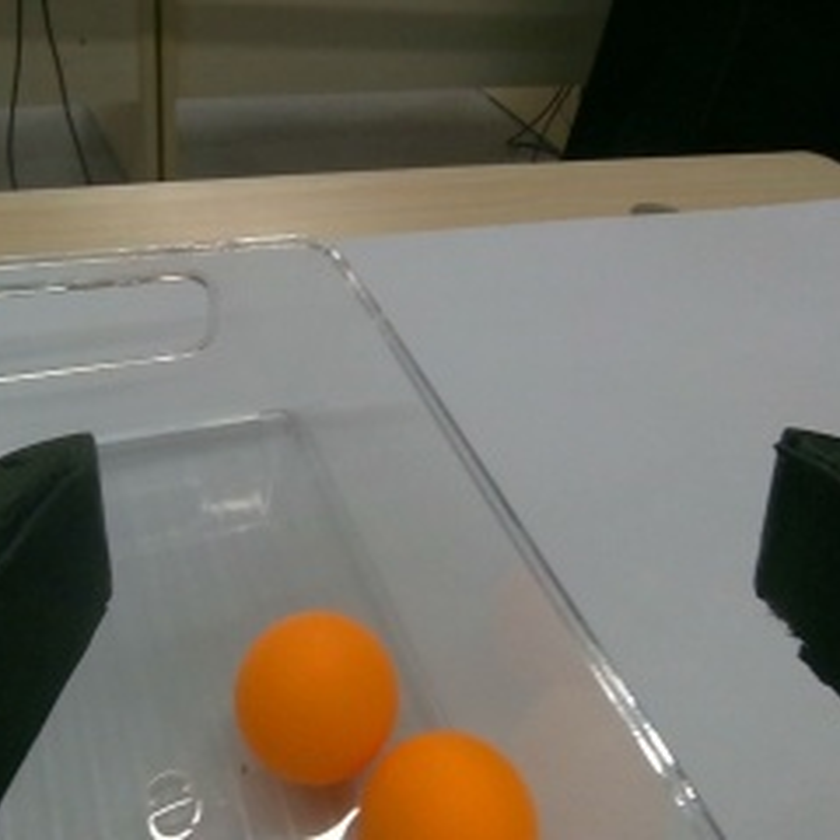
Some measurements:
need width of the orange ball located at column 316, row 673 About 39 mm
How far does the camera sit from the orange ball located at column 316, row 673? About 177 mm
